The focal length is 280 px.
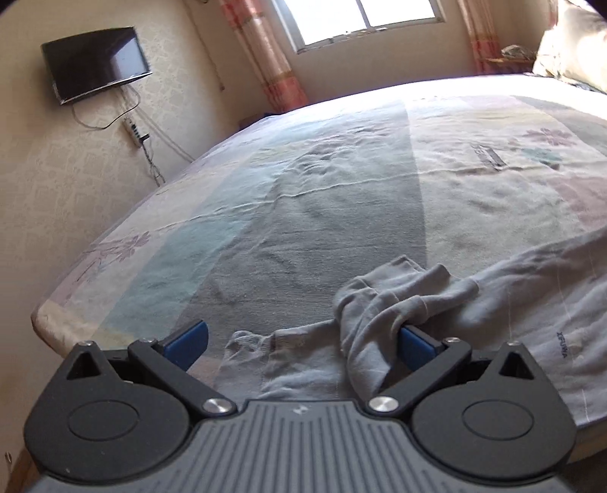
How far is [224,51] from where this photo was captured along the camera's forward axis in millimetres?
2061

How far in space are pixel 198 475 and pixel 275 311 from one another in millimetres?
200

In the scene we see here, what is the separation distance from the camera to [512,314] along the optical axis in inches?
5.59

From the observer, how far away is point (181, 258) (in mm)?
384

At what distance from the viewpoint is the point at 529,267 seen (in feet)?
0.508

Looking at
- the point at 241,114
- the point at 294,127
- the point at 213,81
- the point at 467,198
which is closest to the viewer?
the point at 467,198

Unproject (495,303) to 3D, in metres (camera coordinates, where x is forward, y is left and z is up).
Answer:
(0.153, -0.129, -0.031)

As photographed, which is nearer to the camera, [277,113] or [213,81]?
[213,81]

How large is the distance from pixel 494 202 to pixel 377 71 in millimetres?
2402

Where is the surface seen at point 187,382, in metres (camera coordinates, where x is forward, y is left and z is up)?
(0.069, 0.031, -0.035)

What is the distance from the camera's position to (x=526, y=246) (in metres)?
0.181

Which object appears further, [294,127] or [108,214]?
[108,214]

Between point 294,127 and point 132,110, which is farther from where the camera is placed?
point 132,110

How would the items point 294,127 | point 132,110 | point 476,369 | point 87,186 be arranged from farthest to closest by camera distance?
point 132,110
point 87,186
point 294,127
point 476,369

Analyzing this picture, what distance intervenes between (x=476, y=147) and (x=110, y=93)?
185.3 cm

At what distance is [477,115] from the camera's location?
47.4 centimetres

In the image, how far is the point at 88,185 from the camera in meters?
1.152

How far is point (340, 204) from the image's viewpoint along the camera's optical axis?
33.8 centimetres

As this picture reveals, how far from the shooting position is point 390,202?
0.302 metres

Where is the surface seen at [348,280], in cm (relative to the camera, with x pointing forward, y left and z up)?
(23.5, -4.1, -2.0)

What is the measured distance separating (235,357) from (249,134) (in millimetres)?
1204

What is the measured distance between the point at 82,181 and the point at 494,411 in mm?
1648

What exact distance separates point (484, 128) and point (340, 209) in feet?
1.187
